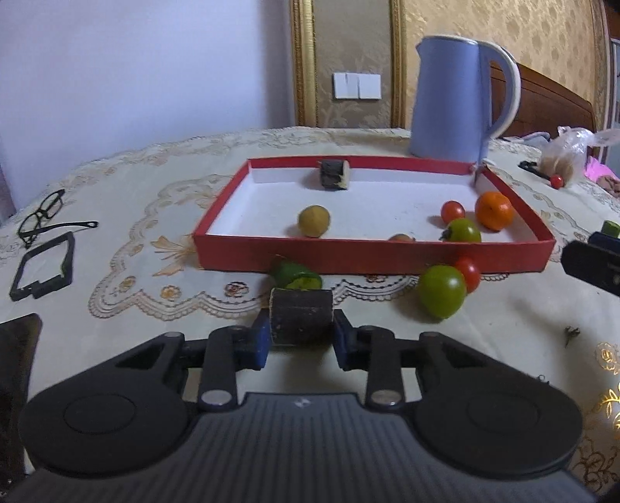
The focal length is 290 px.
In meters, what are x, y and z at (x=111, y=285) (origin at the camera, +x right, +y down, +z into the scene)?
(-0.168, 0.035, 0.212)

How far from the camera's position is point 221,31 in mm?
727

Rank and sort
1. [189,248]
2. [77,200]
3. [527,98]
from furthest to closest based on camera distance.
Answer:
[527,98]
[77,200]
[189,248]

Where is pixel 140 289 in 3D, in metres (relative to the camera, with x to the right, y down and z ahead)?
(-0.130, 0.036, 0.206)

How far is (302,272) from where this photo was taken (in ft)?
0.60

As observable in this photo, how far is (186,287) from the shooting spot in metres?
0.21

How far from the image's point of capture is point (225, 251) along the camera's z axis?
0.702ft

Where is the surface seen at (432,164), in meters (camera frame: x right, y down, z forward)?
(0.172, -0.108, 0.346)

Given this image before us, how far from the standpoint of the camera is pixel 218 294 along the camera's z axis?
20.5 cm

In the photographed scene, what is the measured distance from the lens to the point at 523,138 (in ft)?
3.30

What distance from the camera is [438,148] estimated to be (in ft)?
1.42

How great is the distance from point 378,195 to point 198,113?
2.592 ft

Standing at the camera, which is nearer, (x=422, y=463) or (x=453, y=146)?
(x=422, y=463)

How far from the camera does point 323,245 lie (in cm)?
19.9

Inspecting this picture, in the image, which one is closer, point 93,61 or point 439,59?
point 439,59

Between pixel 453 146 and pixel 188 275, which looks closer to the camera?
pixel 188 275

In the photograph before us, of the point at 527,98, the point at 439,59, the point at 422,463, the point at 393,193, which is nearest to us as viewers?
the point at 422,463

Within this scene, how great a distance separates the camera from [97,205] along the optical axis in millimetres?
360

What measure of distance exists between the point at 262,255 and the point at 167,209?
7.25 inches

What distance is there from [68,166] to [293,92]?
86.1 centimetres

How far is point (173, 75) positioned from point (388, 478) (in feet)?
3.41

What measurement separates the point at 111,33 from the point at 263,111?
64.0 centimetres

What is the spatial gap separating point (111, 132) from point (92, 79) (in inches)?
8.64
